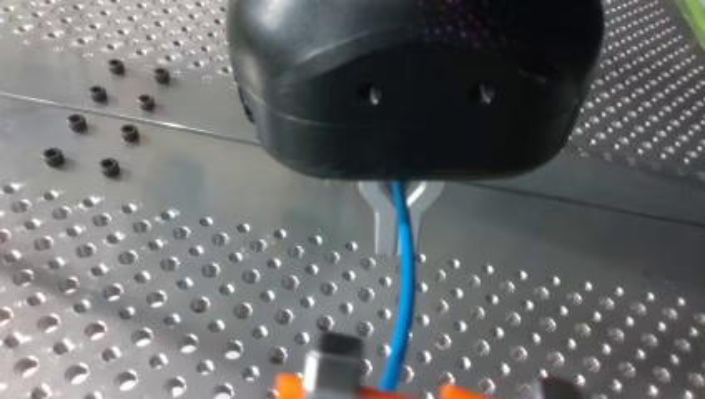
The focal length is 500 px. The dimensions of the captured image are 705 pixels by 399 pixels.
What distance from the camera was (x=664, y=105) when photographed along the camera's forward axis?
1.478 ft

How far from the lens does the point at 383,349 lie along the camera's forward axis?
0.247 metres

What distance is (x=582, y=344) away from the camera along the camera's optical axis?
0.883 feet

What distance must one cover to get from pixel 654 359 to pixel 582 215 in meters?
0.103

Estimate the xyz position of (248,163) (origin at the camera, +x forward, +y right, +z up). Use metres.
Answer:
(0.309, -0.067, 0.032)

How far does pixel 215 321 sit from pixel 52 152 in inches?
5.48

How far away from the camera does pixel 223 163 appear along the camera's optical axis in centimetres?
30.5

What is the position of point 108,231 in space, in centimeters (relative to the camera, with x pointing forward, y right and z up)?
(25.7, -12.6, -0.8)

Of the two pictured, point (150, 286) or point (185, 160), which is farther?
point (185, 160)

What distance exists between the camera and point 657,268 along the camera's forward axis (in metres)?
0.318

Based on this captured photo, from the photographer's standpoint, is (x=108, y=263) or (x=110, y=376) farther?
(x=108, y=263)

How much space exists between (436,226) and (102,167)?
0.632 feet

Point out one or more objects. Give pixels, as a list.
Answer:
- connector (336, 369)
- blue cable (404, 306)

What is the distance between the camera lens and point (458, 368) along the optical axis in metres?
0.246

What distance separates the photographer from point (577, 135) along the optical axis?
0.396 meters

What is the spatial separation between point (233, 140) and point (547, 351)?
22.0 centimetres

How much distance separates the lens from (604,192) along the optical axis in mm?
358

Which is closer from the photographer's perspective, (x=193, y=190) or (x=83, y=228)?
(x=83, y=228)
